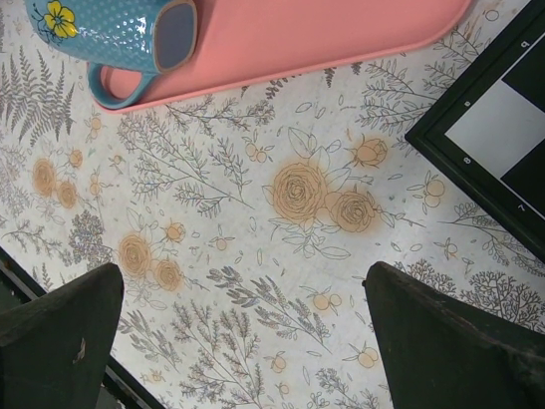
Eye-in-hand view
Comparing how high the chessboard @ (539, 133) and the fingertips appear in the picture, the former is higher.
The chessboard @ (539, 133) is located 0.166 metres from the end effector's fingertips.
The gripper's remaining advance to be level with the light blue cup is 0.204 metres.
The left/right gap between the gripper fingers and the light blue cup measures 0.086 metres left.
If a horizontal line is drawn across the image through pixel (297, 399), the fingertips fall above it.
